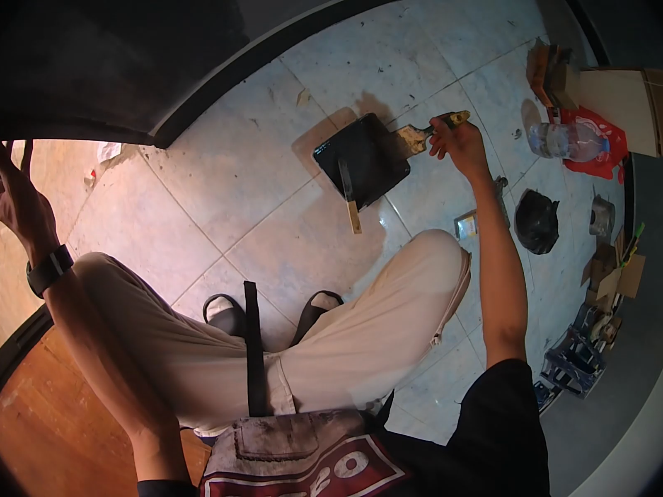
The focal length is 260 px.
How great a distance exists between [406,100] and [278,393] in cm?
67.2

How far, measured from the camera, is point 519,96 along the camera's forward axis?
22.64 inches

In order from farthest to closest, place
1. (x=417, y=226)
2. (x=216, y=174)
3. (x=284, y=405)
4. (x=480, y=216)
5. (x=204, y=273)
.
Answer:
(x=417, y=226)
(x=204, y=273)
(x=216, y=174)
(x=480, y=216)
(x=284, y=405)

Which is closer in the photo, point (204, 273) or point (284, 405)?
point (284, 405)

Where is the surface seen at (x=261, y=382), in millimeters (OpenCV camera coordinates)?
(-99, 191, 320)

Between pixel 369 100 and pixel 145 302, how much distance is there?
59.5 cm

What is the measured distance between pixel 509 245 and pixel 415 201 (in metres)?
0.331

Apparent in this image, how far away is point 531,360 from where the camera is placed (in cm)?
109.0

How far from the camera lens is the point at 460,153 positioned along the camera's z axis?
1.211 feet

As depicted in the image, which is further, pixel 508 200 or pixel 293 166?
pixel 508 200

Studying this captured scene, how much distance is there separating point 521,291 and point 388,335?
220mm

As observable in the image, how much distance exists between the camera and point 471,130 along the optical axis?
356mm

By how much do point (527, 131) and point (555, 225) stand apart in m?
0.349

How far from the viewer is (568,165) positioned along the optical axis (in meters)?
0.694

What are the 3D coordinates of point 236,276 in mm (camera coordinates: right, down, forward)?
(-233, 68, 597)

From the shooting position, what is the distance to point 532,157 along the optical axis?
2.164 feet

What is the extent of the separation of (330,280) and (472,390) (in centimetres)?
44.3

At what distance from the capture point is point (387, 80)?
20.36 inches

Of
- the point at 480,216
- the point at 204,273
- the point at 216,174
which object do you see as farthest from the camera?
the point at 204,273

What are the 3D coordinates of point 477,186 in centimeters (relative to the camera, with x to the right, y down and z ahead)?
(24.1, -10.2, 36.7)

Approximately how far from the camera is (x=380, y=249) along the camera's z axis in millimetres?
653

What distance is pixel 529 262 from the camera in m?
0.796
